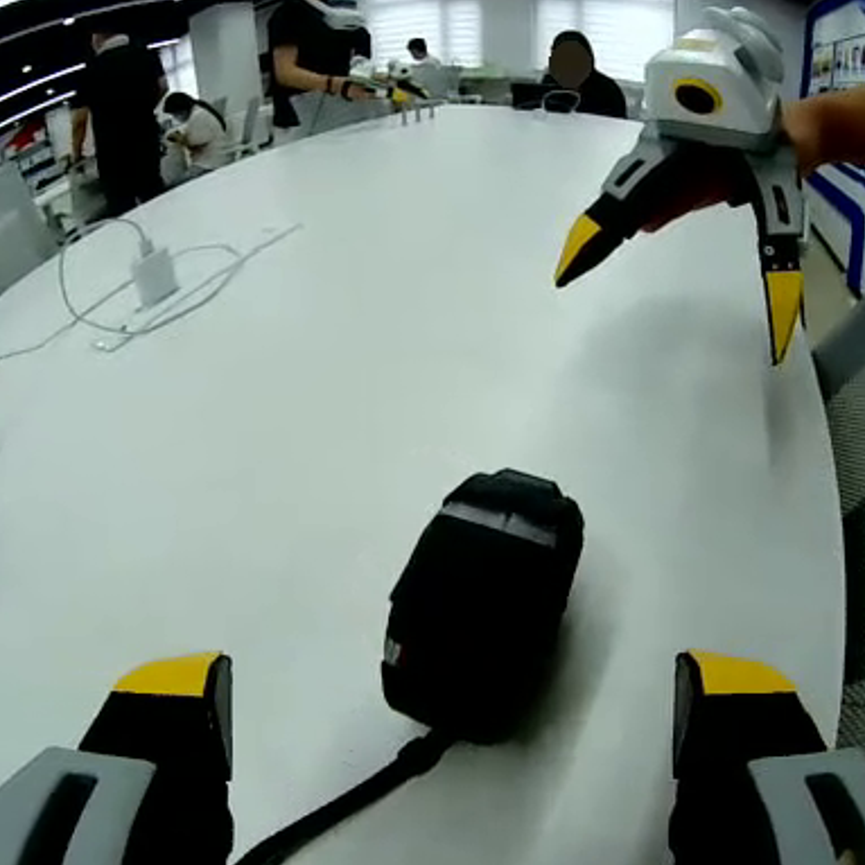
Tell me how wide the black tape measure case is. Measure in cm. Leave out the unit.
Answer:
4.3
